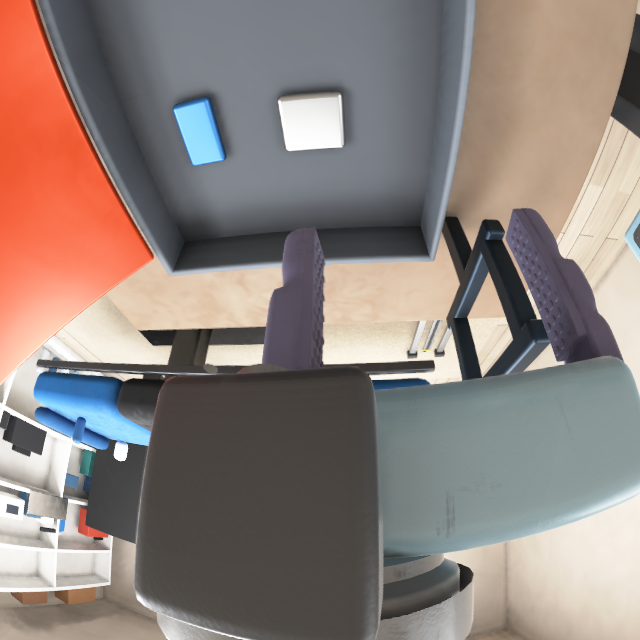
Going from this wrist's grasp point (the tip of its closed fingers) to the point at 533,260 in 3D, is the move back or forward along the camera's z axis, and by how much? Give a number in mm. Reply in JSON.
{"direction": "back", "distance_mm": 28}

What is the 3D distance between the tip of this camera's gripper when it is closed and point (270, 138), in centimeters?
14.3

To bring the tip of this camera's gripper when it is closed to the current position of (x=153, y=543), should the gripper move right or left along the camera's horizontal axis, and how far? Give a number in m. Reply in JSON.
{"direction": "left", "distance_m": 0.021}

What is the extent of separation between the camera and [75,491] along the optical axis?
2.261m

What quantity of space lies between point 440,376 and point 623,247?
176.1 centimetres

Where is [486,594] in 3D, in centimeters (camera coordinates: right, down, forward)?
(168.4, 277.6, 203.6)

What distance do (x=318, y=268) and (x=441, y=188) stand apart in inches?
5.96

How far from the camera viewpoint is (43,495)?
1.657 metres

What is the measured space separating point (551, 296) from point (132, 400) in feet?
4.314

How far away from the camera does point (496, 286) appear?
182mm

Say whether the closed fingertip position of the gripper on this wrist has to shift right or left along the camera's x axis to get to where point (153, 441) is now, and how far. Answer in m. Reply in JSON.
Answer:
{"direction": "left", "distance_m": 0.024}

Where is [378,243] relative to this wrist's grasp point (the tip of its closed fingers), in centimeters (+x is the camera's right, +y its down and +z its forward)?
(4.9, -3.7, 14.8)

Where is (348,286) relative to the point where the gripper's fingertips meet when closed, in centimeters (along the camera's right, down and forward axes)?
(3.3, -1.1, 25.5)

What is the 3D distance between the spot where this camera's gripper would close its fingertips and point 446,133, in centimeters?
13.6

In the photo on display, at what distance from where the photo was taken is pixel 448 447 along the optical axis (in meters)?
0.048

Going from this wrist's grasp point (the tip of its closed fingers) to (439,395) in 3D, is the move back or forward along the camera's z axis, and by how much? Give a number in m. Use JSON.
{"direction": "back", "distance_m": 0.061}

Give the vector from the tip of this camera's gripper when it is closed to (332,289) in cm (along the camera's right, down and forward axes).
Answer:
(1.4, -0.7, 26.0)

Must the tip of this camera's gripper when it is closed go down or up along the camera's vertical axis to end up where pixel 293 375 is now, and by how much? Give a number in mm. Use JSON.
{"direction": "down", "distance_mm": 36}

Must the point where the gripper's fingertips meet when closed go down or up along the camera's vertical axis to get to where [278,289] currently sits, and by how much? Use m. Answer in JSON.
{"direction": "down", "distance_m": 0.020}

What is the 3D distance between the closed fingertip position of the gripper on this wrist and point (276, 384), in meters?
0.085
